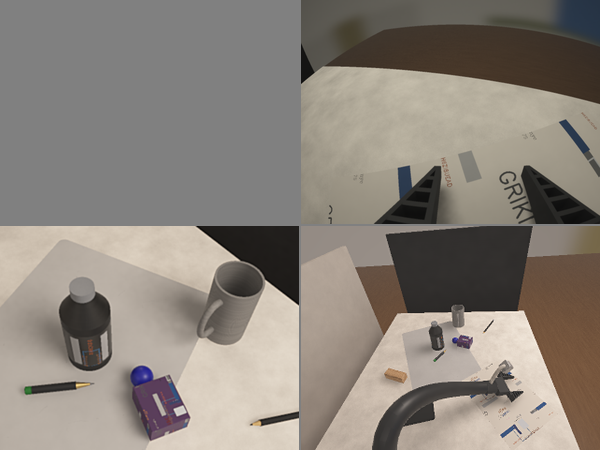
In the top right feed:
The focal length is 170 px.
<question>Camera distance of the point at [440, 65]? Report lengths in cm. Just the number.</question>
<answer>228.2</answer>
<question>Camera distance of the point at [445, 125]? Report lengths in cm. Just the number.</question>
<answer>16.8</answer>
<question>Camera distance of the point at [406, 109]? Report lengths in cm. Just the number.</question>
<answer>19.5</answer>
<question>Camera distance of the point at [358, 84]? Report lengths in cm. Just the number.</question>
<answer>26.5</answer>
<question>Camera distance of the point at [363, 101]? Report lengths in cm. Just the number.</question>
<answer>22.2</answer>
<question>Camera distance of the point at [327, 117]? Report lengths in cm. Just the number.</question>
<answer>20.9</answer>
